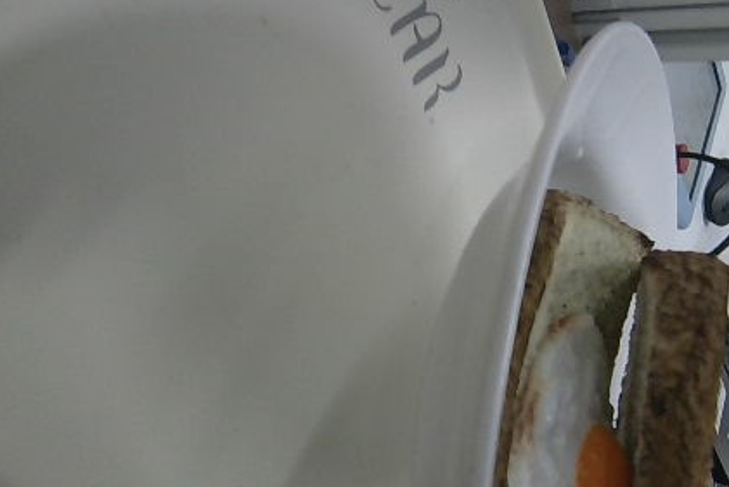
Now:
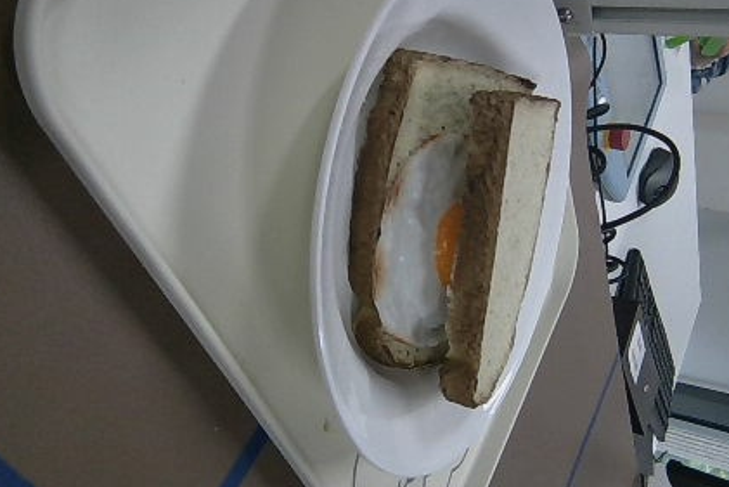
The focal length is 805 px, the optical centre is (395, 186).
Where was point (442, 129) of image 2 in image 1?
moved
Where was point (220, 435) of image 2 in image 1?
out of view
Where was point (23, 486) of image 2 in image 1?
out of view
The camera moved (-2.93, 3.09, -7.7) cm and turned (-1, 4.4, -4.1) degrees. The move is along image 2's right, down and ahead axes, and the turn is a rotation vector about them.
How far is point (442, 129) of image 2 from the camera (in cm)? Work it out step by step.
In image 1: it moved, so can't triangulate
Estimated depth ≈ 32.4 cm
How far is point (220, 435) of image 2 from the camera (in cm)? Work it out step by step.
In image 1: out of view, so can't triangulate
Estimated depth ≈ 27.9 cm
